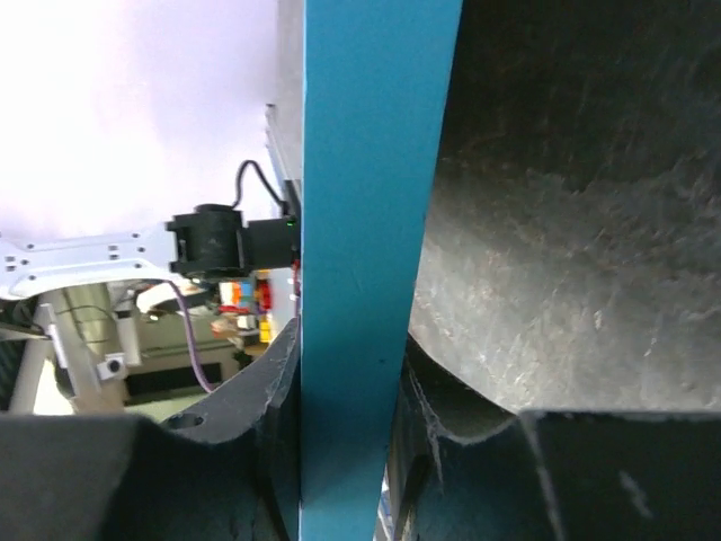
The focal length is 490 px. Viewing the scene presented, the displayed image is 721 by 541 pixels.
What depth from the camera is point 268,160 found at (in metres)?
0.848

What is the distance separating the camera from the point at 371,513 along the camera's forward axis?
0.115m

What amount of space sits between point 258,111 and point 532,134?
2.342ft

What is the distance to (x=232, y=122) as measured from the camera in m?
0.812

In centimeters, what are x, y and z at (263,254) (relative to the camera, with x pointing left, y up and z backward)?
(11.6, 1.9, -57.7)

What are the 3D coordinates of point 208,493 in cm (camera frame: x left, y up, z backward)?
(1.6, -2.4, -5.1)

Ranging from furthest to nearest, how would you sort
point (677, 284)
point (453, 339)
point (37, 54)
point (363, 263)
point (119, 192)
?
point (119, 192) > point (37, 54) > point (453, 339) > point (677, 284) > point (363, 263)

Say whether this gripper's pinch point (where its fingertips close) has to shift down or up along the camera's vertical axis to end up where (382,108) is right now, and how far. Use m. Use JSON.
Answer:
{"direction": "up", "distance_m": 0.041}

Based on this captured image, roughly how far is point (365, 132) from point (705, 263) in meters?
0.096

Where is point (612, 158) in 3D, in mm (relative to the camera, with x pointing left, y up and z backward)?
(-73, 32, -142)

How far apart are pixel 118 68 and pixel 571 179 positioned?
29.31 inches

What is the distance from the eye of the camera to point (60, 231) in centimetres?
84.8

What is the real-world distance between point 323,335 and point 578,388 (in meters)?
0.113

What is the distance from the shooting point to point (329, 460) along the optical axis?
0.106m

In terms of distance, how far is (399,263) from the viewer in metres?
0.085

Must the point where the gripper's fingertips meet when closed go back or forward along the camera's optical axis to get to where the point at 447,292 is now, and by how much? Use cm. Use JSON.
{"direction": "forward", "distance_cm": 10.3}

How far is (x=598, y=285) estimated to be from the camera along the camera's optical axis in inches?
5.97

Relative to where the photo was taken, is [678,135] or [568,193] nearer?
[678,135]

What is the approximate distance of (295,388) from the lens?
99 mm

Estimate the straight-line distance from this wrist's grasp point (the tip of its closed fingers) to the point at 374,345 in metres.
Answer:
0.056

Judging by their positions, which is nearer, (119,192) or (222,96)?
(222,96)

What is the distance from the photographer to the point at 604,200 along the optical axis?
14.6 cm

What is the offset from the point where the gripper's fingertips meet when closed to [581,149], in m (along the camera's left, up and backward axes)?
(-0.073, 0.055, -0.003)

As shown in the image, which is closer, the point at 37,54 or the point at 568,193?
the point at 568,193

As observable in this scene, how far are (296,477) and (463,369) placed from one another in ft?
0.497

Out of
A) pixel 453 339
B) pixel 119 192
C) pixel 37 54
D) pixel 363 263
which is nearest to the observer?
pixel 363 263

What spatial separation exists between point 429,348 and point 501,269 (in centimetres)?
9.3
